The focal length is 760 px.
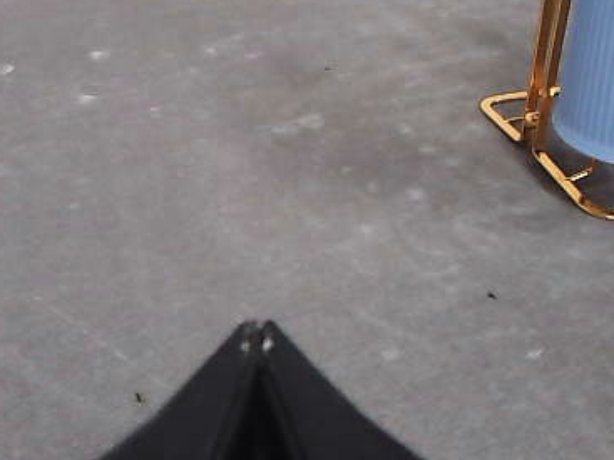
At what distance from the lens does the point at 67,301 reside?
0.324 m

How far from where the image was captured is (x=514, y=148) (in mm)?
417

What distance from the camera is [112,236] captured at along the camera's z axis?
36.0 cm

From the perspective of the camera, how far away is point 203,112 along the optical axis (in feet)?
1.513

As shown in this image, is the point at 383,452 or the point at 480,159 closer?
the point at 383,452

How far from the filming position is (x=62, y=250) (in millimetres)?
353

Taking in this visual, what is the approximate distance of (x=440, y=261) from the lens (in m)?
0.340

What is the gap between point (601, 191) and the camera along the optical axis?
1.240ft

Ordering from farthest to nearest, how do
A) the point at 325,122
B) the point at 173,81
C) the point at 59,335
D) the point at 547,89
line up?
the point at 173,81
the point at 325,122
the point at 547,89
the point at 59,335

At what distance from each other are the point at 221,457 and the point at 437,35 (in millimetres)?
490

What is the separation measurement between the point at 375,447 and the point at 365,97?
397 mm

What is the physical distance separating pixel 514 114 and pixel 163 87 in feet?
0.724

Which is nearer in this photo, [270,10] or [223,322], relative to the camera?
[223,322]

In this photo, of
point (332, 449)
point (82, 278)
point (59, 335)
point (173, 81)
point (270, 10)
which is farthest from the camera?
point (270, 10)

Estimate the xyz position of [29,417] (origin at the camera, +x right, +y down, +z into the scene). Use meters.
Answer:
(-0.101, 0.068, 0.275)

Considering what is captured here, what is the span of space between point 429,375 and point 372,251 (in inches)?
2.96

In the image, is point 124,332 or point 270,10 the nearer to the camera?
point 124,332

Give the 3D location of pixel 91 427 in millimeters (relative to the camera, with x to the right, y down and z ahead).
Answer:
(-77, 70, 270)

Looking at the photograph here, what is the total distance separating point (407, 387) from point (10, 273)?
18.4 cm

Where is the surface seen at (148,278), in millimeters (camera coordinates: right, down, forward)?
(-71, 22, 336)

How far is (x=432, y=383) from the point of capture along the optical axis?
0.934 feet

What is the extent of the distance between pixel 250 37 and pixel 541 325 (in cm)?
33.4

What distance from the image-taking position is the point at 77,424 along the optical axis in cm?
27.2
